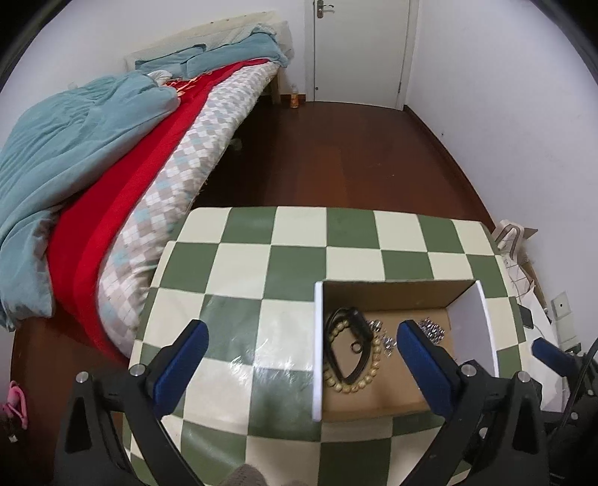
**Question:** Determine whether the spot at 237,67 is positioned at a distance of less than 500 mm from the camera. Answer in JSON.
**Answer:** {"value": false}

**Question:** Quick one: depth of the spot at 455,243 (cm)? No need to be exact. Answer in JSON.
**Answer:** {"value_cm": 31}

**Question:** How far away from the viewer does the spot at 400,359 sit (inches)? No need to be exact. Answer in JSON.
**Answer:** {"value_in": 9}

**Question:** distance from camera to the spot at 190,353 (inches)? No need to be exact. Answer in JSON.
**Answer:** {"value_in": 3}

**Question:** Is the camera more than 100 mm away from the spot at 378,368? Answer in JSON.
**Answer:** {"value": true}

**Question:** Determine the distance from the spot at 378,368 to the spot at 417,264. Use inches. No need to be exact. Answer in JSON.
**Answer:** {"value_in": 6}

